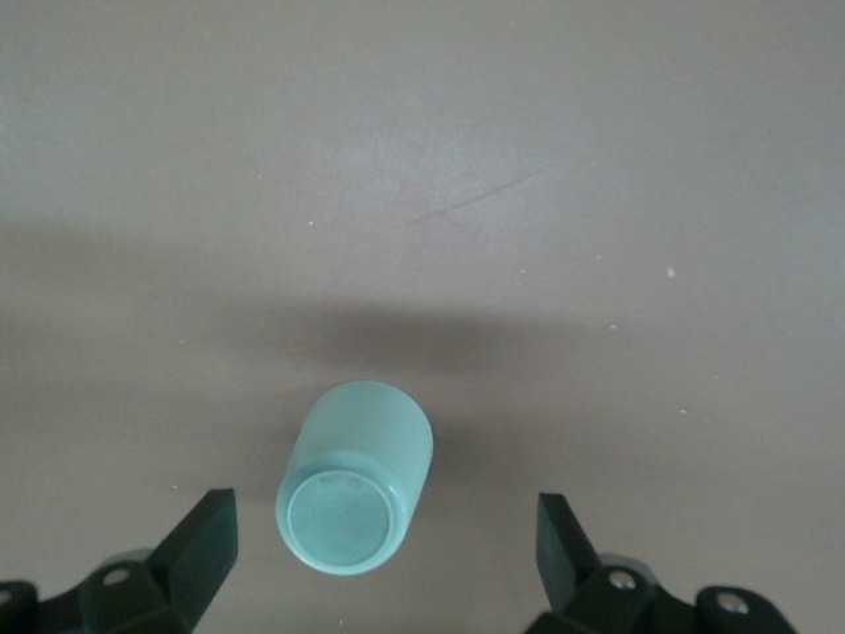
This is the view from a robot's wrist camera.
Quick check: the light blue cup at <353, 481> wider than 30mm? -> Yes
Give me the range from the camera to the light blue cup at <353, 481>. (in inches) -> Maybe 8in.
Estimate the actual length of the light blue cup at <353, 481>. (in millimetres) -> I'd guess 99mm.
